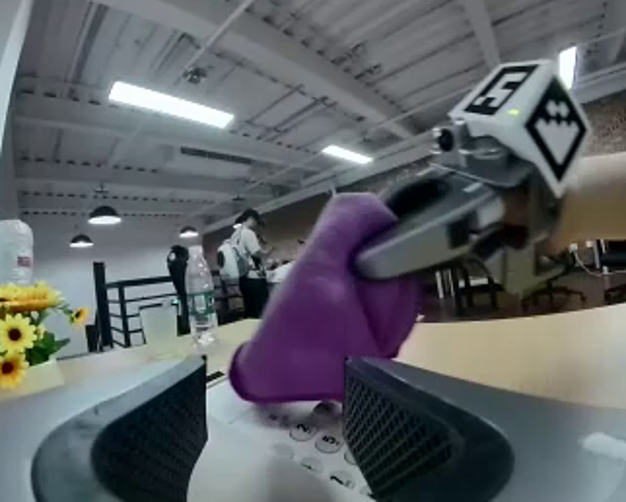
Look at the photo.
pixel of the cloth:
(315,318)
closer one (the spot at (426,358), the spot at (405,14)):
the spot at (426,358)
